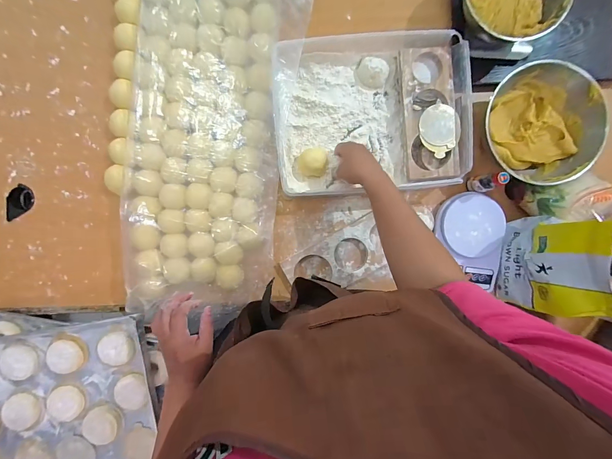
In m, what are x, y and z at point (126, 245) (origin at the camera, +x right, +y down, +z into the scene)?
(-0.332, 0.030, 0.520)

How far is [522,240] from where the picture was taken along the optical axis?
1.772 ft

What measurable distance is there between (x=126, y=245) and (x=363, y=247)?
45.8 cm

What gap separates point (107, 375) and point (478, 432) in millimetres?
638

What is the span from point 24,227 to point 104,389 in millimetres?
369

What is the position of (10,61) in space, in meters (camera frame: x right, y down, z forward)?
(-0.607, -0.344, 0.575)

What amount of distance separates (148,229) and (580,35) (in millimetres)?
951

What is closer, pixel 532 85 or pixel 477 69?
pixel 532 85

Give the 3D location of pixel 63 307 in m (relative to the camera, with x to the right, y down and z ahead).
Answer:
(-0.509, 0.163, 0.588)

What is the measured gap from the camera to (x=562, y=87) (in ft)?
1.75

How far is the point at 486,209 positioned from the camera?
552 millimetres

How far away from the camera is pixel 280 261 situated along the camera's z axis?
1.919 ft

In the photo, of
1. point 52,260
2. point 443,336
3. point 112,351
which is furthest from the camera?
point 52,260

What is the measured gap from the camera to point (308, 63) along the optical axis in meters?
0.55

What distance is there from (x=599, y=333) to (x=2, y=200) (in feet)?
4.21

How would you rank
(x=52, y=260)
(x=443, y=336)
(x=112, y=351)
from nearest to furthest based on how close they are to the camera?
(x=443, y=336)
(x=112, y=351)
(x=52, y=260)

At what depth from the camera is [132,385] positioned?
1.738 feet

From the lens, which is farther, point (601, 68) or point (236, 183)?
point (601, 68)

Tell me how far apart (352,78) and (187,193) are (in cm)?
40.7

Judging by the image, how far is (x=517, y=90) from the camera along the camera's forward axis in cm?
55.8

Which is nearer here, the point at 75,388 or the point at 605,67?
the point at 75,388

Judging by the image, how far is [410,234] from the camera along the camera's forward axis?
411 millimetres

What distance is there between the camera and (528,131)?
549 mm
